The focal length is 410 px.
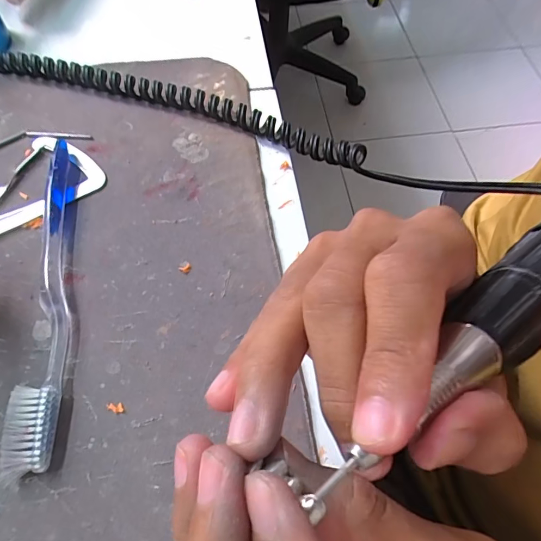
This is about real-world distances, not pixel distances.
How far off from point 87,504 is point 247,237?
0.150 m

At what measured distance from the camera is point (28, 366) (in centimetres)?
19.0

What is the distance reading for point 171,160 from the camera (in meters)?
0.261

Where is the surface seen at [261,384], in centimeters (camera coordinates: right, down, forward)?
(-0.2, 2.9, 10.3)

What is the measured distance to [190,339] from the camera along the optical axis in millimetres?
201

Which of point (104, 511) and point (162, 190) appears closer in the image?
point (104, 511)

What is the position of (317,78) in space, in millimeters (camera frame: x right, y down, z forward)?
(154, -648, 1430)

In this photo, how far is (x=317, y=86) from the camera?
1.428 metres

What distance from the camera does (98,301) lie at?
0.209m

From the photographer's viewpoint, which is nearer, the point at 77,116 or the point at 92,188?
the point at 92,188

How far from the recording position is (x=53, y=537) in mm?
155

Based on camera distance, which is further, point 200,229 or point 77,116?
point 77,116

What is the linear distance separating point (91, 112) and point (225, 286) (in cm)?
16.8

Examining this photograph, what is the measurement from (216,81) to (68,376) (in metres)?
0.226

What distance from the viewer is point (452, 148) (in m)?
1.392

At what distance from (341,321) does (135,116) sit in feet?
0.767

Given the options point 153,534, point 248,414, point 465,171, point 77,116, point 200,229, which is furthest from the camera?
point 465,171

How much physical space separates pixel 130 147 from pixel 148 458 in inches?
7.50

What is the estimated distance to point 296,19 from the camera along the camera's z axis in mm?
1436

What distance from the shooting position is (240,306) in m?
0.211

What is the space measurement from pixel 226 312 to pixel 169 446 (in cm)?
7.0

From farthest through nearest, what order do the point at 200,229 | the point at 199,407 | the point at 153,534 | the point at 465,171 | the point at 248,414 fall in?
the point at 465,171 > the point at 200,229 > the point at 199,407 > the point at 153,534 > the point at 248,414

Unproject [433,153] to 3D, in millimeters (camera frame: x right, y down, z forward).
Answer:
(536, -383, 1402)
